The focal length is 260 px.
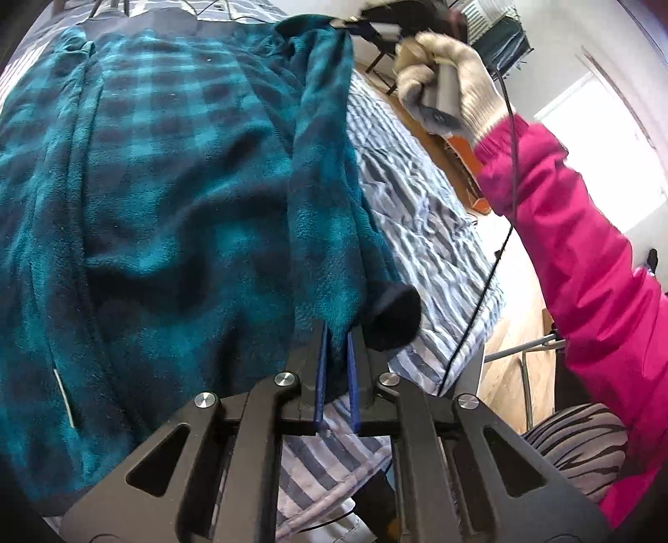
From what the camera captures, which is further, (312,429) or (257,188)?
(257,188)

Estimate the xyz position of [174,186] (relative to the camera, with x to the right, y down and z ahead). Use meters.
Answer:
(-0.114, -0.056, 0.151)

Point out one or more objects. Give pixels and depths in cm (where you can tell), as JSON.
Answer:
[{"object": "dark rack", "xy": [501, 37]}, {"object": "striped bed cover", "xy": [417, 208], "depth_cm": 31.5}, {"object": "dark cuff", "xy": [395, 321]}, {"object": "pink sleeve", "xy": [563, 230]}]

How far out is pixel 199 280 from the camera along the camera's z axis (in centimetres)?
14.1

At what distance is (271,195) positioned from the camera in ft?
0.594

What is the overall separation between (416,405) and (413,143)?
489mm

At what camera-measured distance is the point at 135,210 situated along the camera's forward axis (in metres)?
0.130

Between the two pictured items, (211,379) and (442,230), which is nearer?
(211,379)

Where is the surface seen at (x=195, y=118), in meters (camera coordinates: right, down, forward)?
(-0.128, -0.135, 0.183)

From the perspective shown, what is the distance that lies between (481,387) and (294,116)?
104.9 cm

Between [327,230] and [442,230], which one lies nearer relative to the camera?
[327,230]

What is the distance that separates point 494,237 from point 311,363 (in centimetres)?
185.5

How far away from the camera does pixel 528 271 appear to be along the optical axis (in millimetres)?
1751

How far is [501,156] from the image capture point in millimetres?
183

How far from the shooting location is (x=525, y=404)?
94.5 cm

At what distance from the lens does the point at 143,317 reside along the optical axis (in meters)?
0.114

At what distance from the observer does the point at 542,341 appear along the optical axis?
73.3 centimetres

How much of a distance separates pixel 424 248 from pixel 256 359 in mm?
239
